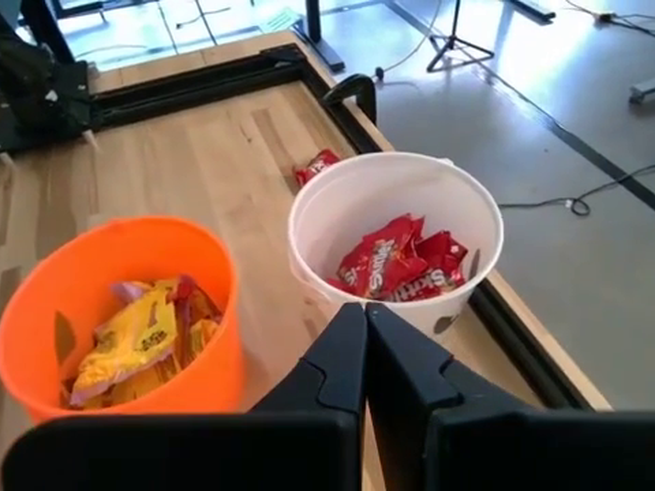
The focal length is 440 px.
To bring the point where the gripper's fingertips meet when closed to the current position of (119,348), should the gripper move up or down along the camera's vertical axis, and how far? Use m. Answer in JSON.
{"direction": "down", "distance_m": 0.053}

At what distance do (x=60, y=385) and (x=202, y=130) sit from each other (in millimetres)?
391

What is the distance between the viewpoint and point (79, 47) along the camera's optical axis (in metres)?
2.777

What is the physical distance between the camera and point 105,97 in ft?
2.086

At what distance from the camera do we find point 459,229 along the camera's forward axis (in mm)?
341

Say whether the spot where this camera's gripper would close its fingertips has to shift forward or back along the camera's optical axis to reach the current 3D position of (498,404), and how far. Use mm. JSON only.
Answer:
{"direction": "back", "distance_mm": 49}

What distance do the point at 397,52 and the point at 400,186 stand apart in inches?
96.06

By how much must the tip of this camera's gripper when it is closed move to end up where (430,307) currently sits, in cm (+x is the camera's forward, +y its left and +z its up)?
(15.2, -5.1, -1.8)

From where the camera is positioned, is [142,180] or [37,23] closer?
[142,180]

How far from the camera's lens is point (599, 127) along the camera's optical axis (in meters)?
1.968

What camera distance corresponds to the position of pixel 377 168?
0.356 metres

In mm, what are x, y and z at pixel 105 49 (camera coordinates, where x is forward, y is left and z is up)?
(2743, 1386, 1225)

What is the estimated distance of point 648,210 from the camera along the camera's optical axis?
1.614 meters

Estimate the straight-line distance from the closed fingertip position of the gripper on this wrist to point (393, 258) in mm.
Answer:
226

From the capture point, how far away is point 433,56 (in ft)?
8.154

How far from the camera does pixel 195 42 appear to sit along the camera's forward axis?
274.1 cm

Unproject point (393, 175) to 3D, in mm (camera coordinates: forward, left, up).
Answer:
(359, -54, 57)

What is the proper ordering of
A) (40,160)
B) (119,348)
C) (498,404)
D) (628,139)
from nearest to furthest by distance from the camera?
(498,404) < (119,348) < (40,160) < (628,139)

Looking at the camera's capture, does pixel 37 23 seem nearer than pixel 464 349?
No

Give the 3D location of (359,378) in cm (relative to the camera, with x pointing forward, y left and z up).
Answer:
(6.8, -0.5, -2.1)

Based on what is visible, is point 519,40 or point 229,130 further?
point 519,40

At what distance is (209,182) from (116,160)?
0.140 m

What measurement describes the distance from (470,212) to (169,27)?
314.1cm

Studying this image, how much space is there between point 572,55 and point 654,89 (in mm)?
516

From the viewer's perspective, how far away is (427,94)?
2.230 meters

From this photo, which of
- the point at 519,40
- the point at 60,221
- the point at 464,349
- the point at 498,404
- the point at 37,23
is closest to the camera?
the point at 498,404

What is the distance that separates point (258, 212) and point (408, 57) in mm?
2314
